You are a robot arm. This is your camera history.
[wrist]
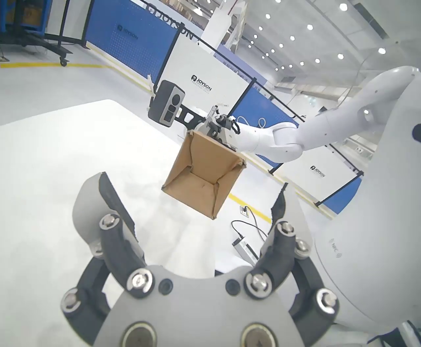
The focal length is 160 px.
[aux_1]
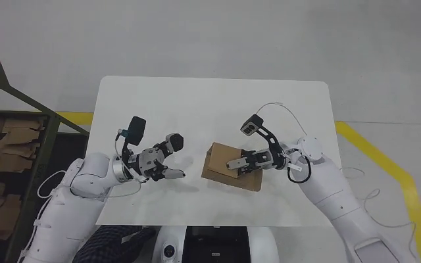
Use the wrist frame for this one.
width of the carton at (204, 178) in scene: 7.6 centimetres
